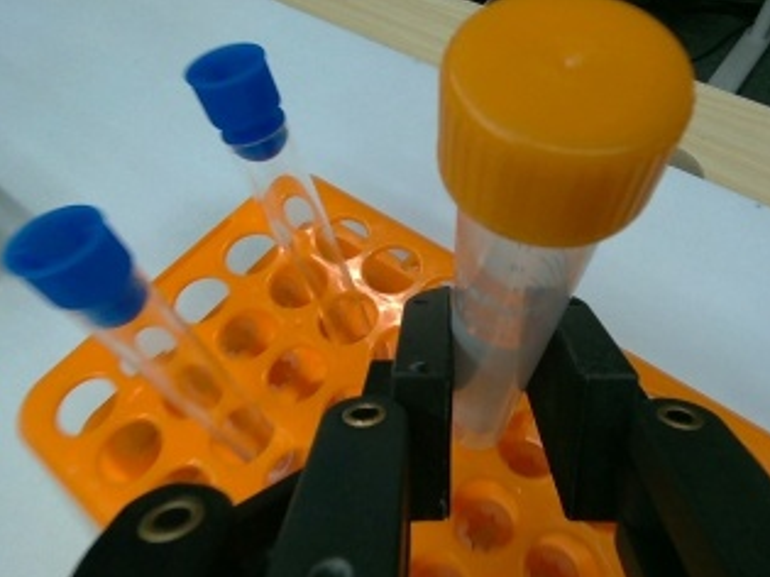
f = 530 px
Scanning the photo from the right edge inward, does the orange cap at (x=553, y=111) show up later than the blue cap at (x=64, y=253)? no
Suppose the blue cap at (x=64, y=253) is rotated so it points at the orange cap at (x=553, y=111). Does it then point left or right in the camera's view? right
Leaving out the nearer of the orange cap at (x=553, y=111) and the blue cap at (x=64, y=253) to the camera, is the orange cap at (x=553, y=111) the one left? no
